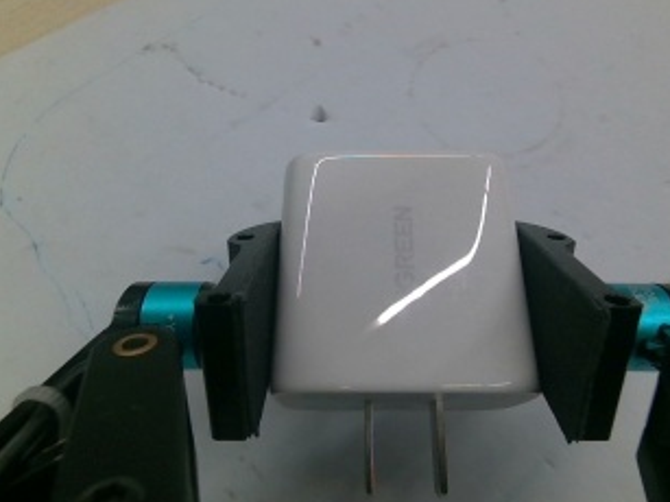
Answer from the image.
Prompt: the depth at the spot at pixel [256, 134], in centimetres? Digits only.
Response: 15.3

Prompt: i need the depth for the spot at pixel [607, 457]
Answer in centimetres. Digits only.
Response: 10.6

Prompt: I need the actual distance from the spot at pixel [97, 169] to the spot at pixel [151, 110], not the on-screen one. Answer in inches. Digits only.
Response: 1.0

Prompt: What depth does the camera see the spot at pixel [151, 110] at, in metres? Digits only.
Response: 0.159

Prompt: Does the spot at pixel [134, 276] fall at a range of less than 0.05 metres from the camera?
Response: No

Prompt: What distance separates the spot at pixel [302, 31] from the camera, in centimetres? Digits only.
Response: 17.1

